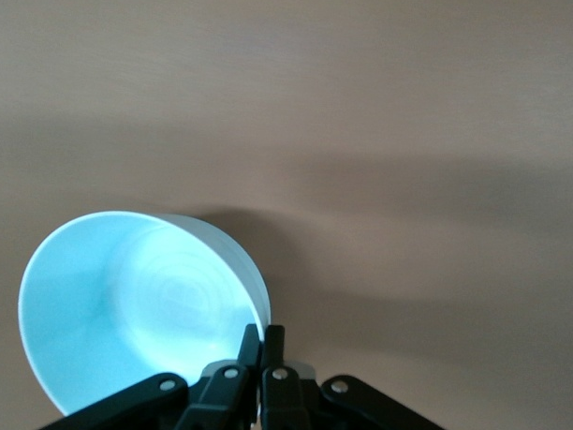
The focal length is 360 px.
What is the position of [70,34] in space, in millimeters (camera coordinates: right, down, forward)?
(-117, -98, 196)

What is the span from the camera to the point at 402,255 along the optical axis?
0.645 feet

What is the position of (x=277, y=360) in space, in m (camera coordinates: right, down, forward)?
(-0.003, 0.052, 0.129)

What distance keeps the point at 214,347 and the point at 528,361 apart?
0.176m

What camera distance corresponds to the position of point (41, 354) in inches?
6.55

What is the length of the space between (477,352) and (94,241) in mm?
215

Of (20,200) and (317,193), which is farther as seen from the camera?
(20,200)

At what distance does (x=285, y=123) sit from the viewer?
0.626 ft

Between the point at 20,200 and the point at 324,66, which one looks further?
the point at 20,200

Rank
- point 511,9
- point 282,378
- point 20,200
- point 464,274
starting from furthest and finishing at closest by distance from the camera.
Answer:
point 20,200
point 464,274
point 511,9
point 282,378

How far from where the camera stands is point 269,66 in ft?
0.608

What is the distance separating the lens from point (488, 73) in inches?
6.75

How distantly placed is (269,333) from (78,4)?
0.643ft

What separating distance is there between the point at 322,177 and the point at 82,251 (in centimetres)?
12.5

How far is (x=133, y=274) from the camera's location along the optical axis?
0.651 feet

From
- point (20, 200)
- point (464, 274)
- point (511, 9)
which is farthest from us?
point (20, 200)

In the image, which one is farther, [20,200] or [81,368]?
[20,200]

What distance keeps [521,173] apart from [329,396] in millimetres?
149

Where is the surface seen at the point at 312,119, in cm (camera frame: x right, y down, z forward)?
(1.3, -5.0, 18.8)

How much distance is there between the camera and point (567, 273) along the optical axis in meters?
0.187

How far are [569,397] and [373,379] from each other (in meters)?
0.110

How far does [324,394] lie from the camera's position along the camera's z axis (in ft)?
0.350

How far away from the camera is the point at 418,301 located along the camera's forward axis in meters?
0.201
